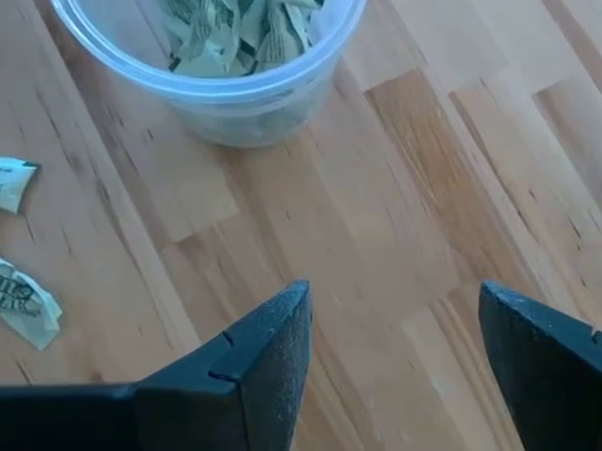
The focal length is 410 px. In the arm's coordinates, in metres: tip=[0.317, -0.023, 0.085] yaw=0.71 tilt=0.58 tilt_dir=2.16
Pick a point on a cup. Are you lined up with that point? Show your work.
Cup: at (212, 63)
Going straight down, the gripper lands at: (368, 304)
Gap right in the picture ≈ -0.062 m
Gap up in the picture ≈ 0.084 m
Picture right, in the arm's axes = (cos(yaw), sin(yaw)) = (cos(0.71), sin(0.71)) = (0.758, 0.652)
Picture up, in the arm's axes = (-sin(yaw), cos(yaw)) = (-0.652, 0.758)
Move = gap right × picture right + gap up × picture up = -0.062 × (0.758, 0.652) + 0.084 × (-0.652, 0.758) = (-0.102, 0.023) m
New position = tip + move = (0.317, -0.023) + (-0.102, 0.023) = (0.215, 0.000) m
Distance to move = √((-0.102)² + 0.023²) = 0.105 m
Lined up (within 0.02 m)? 0.105 ≥ 0.02, so no
